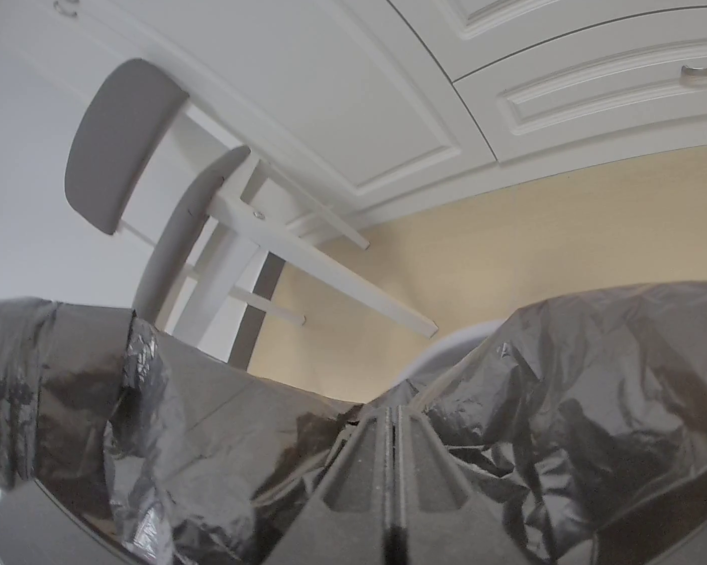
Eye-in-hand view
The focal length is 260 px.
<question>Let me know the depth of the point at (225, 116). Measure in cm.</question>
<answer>50.7 cm</answer>
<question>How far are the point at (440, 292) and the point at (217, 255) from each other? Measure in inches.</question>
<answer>16.0 in</answer>
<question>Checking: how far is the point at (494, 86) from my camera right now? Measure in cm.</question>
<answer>29.5 cm</answer>
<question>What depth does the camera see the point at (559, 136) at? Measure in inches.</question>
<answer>12.4 in</answer>
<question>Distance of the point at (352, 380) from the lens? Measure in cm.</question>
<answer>58.0 cm</answer>
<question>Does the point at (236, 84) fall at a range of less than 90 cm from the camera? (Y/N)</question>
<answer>Y</answer>
